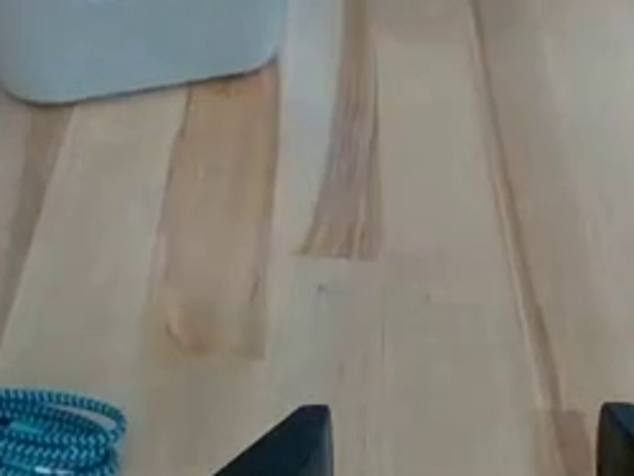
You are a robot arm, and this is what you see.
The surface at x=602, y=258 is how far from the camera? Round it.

33 centimeters

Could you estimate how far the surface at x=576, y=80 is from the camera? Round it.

41 centimeters

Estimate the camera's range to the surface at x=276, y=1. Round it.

37 centimeters

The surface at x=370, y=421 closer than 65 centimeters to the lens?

yes

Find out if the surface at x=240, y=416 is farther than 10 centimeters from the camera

yes

